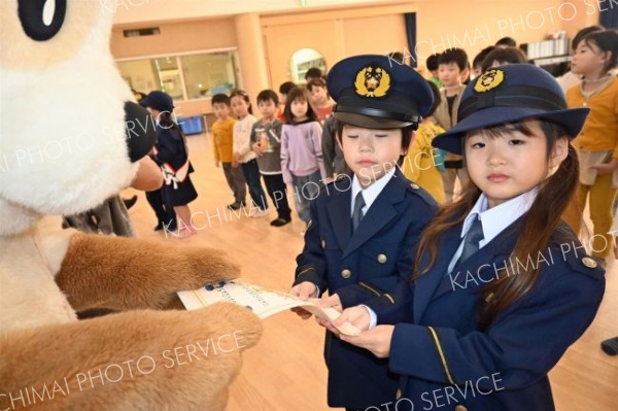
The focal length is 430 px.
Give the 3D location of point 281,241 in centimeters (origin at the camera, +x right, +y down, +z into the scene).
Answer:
(-25, 33, 388)

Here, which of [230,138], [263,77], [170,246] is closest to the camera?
[170,246]

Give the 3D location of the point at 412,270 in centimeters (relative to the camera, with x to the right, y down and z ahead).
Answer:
(28, 17, 113)

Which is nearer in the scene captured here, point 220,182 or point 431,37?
point 220,182

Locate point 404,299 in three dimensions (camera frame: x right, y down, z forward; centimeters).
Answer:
(25, 24, 110)

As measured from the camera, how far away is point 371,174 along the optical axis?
1.21m

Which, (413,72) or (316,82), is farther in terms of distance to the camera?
(316,82)

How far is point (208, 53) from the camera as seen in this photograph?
448 inches

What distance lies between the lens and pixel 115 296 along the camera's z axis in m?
1.01

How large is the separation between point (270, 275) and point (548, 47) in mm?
12532

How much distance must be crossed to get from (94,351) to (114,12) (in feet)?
1.97

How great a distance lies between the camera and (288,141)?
12.6ft

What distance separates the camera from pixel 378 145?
1.18m

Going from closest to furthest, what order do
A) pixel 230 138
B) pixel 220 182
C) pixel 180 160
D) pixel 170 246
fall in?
pixel 170 246 → pixel 180 160 → pixel 230 138 → pixel 220 182

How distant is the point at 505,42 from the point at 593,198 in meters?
2.12

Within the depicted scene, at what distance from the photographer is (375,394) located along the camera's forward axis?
3.99 ft

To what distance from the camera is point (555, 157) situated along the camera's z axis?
2.83 ft

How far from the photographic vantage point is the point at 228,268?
1.03 metres

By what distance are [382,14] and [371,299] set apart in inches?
493

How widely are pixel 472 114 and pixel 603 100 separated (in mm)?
1985

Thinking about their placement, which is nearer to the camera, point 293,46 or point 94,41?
point 94,41

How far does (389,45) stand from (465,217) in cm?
1263

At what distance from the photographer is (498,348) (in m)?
0.83
